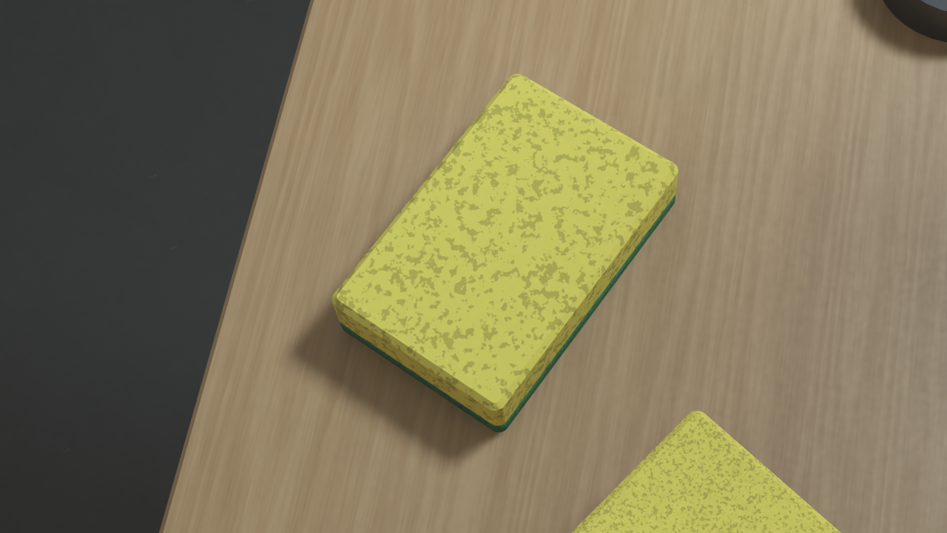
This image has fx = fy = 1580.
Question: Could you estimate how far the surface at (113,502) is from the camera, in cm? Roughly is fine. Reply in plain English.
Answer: I'd say 144 cm.

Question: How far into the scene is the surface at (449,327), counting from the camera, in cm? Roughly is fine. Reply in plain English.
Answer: I'd say 53 cm.

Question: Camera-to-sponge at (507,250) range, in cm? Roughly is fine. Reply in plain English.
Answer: 54 cm.

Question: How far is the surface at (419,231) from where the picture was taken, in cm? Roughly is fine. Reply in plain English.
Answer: Looks like 54 cm.

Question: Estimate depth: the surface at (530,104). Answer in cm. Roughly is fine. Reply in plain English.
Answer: I'd estimate 56 cm.

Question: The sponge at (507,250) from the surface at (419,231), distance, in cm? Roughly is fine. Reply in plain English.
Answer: About 3 cm apart.

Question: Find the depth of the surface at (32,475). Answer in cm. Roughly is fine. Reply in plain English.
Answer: The depth is 146 cm.

